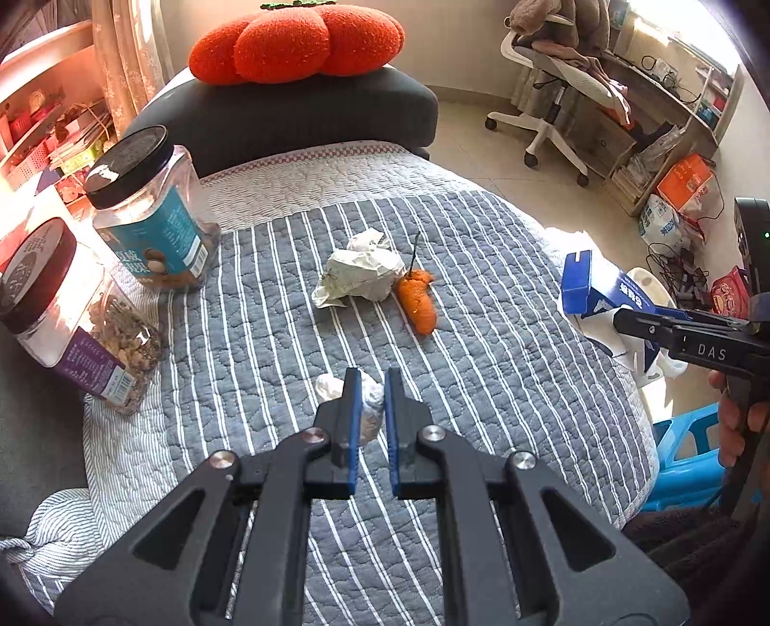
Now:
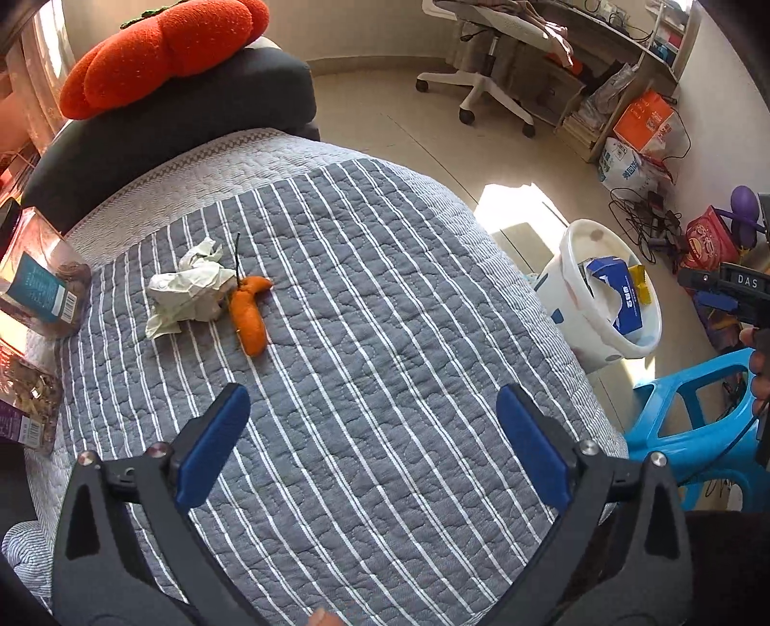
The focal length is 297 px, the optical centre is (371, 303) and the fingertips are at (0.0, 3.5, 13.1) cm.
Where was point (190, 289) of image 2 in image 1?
[378, 268]
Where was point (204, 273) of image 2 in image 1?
[388, 258]
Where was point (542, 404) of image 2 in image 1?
[610, 399]
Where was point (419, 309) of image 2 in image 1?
[537, 317]
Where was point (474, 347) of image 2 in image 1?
[571, 351]
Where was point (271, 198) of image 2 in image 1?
[420, 208]
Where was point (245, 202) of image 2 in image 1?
[398, 206]
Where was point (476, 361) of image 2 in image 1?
[572, 361]
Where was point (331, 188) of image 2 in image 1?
[467, 211]
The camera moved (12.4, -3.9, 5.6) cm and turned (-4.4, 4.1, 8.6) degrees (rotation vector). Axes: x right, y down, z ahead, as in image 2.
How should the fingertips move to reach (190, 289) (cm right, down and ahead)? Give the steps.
In image 1: (378, 268)
Lens distortion: too large to triangulate
Estimated depth ~ 20.2 cm
Right of the camera ~ -14.2 cm
Down from the camera ~ -1.1 cm
Offset = (right, down, depth) - fingertips = (-14.2, -1.1, 20.2) - (0.0, 3.5, 13.1) = (-14.2, -4.6, 7.1) cm
Would the fingertips close on that exact spot? no
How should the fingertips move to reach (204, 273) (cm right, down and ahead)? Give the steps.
In image 1: (388, 258)
Lens distortion: too large to triangulate
Estimated depth ~ 21.2 cm
Right of the camera ~ -13.5 cm
Down from the camera ~ -2.4 cm
Offset = (right, down, depth) - fingertips = (-13.5, -2.4, 21.2) - (0.0, 3.5, 13.1) = (-13.5, -5.9, 8.1) cm
Would the fingertips close on that exact spot? no
